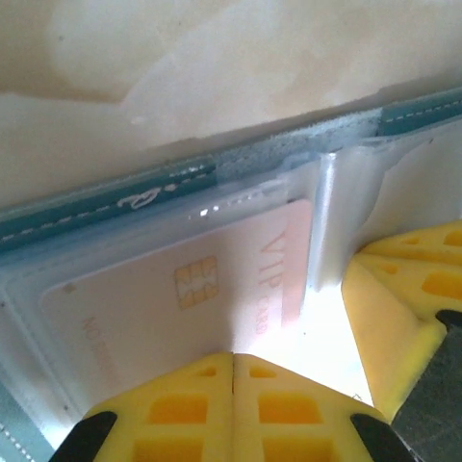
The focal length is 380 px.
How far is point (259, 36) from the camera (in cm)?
6.5
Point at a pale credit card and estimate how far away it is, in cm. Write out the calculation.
Location: (220, 289)
Endpoints: (62, 350), (306, 265)
Size in pixels = sqrt((306 - 62)**2 + (350 - 265)**2) = 258 px
Physical size ~ 5.9 cm
Depth = focal length * physical size / size in pixels = 380 * 5.9 / 258 = 8.7 cm
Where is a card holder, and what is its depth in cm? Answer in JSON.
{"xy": [355, 178], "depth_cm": 9.1}
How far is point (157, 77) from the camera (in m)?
0.061
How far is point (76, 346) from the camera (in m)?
0.076
